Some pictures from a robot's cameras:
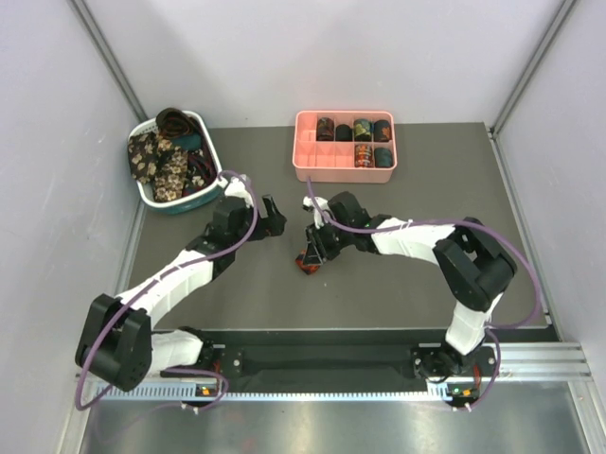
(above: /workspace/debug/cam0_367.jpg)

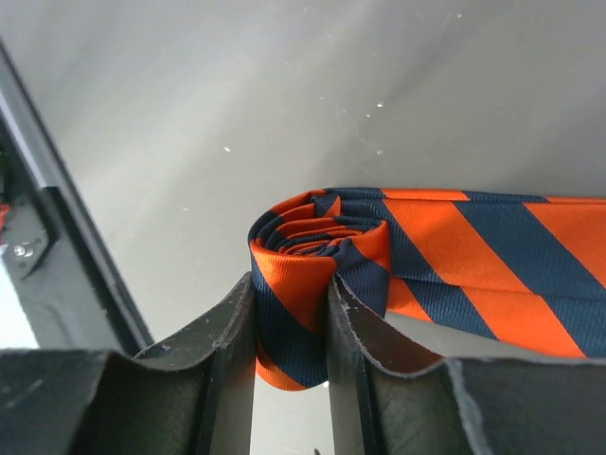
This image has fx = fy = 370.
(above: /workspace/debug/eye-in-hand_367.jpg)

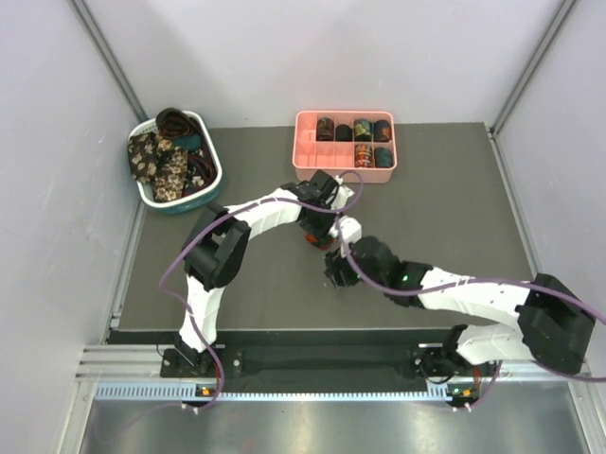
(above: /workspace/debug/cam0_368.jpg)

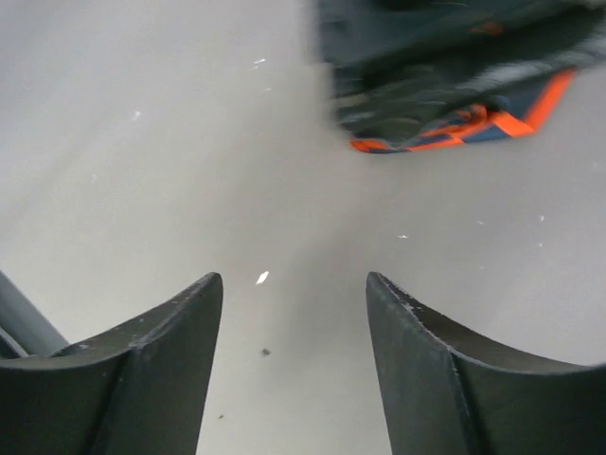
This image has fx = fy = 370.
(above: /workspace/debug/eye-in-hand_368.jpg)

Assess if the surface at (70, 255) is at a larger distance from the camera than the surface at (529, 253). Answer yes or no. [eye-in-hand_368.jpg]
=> Yes.
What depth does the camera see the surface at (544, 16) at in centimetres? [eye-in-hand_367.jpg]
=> 13.4 centimetres.
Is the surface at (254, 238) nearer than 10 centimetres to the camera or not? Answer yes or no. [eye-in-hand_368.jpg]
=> No.
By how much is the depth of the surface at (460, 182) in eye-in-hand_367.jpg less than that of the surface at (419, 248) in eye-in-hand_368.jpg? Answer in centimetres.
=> 6.9 centimetres.
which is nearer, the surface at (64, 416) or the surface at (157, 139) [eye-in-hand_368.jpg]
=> The surface at (64, 416).
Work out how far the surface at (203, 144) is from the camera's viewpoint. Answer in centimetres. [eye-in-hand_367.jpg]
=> 22.7 centimetres.
